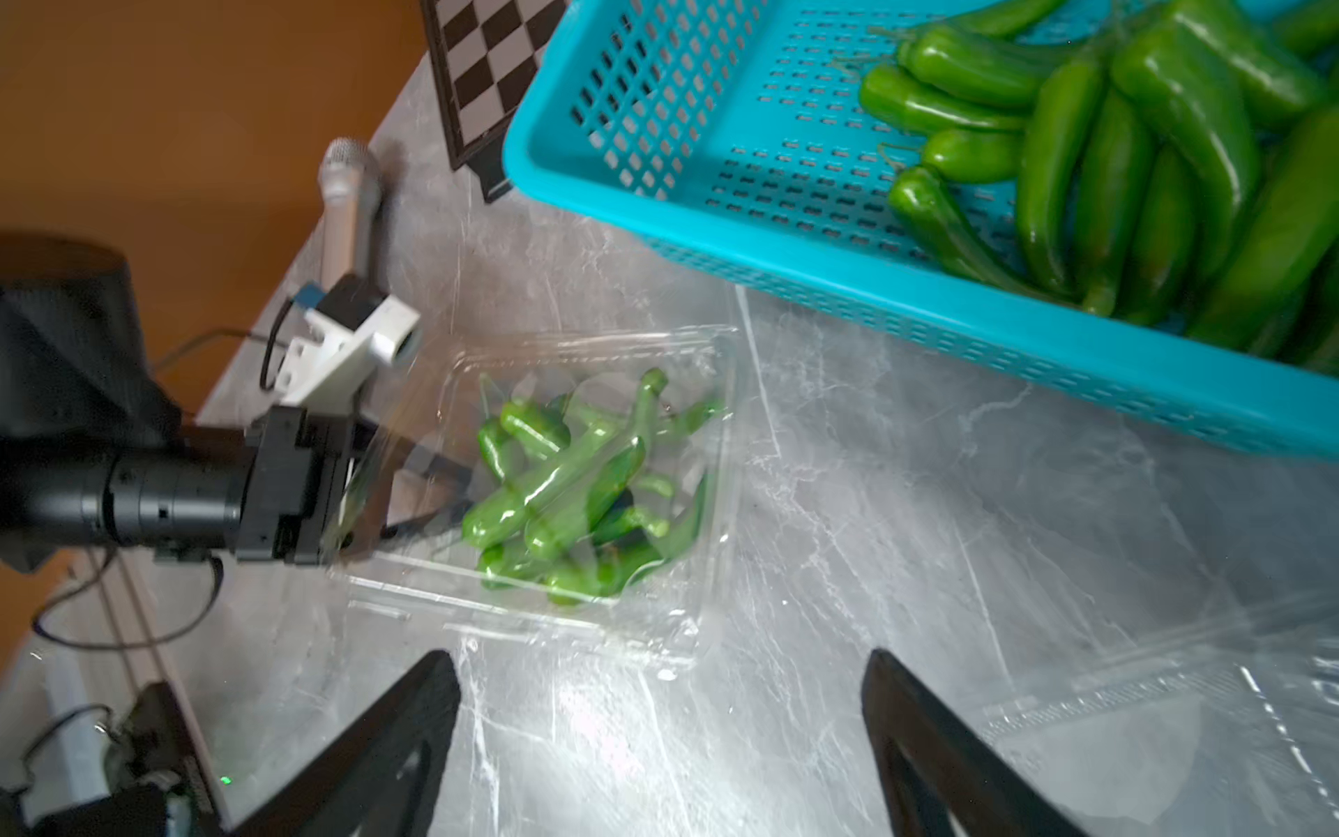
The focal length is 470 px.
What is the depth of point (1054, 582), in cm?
18.8
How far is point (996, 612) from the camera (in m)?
0.192
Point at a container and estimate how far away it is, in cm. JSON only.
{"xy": [457, 396], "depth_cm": 33.6}
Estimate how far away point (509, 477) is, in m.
0.236
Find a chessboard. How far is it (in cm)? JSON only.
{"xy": [485, 36], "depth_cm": 37.2}
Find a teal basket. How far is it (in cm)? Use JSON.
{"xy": [694, 129], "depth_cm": 29.1}
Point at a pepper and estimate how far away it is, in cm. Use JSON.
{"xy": [1178, 82], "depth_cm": 16.4}
